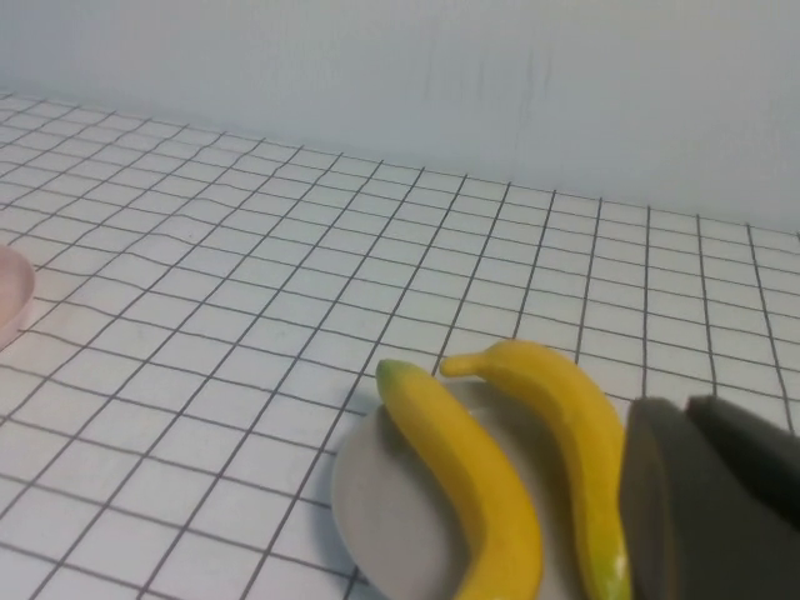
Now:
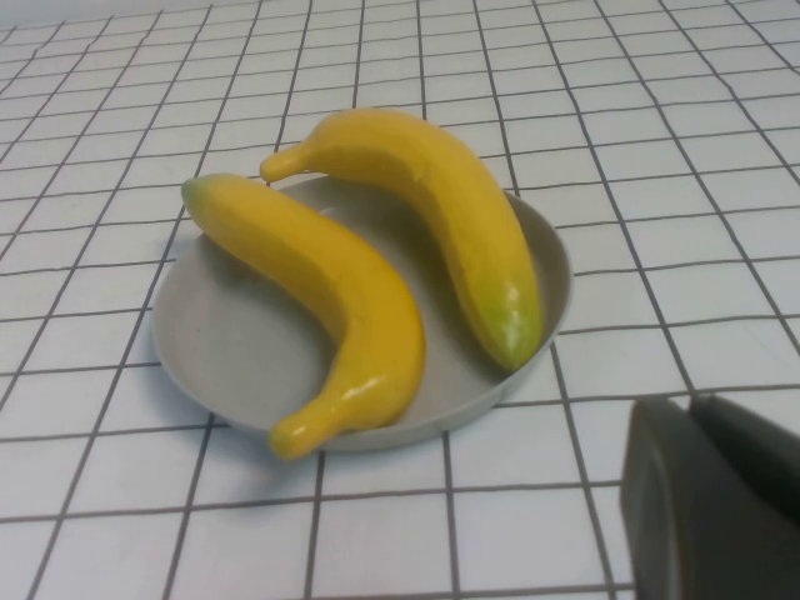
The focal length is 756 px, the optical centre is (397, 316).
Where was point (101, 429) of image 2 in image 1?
[273, 550]
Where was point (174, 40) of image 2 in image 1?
[387, 194]
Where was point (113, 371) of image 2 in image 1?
[289, 500]
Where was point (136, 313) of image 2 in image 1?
[315, 451]
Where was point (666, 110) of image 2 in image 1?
[792, 405]
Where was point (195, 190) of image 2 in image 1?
[388, 373]
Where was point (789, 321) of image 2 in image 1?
out of view
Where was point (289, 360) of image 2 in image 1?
[425, 540]
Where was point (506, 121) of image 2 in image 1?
[649, 370]
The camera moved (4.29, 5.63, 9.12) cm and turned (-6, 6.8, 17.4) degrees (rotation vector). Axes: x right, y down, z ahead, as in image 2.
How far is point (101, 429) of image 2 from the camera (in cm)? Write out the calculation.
Same point in image 1: (273, 550)
Lens distortion: small
Corrected for the turn = (273, 550) rotated by (6, -6.8, -17.4) degrees = (249, 510)
Shift in x = 249 − 101 = 148 px
Pixels from centre = 249 − 397 = -148 px
Depth = (focal length × move right − pixels from centre × move ahead) ÷ shift = (756 × 4.29 − (-148) × 9.12) ÷ 148 = (3243.24 − (-1349.76)) ÷ 148 = 4593 ÷ 148 = 31.0 cm
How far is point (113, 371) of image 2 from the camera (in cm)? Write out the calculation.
Same point in image 1: (289, 500)
Lens distortion: small
Corrected for the turn = (289, 500) rotated by (6, -6.8, -17.4) degrees = (249, 459)
Shift in x = 249 − 113 = 136 px
Pixels from centre = 249 − 397 = -148 px
Depth = (focal length × move right − pixels from centre × move ahead) ÷ shift = (756 × 4.29 − (-148) × 9.12) ÷ 136 = (3243.24 − (-1349.76)) ÷ 136 = 4593 ÷ 136 = 33.8 cm
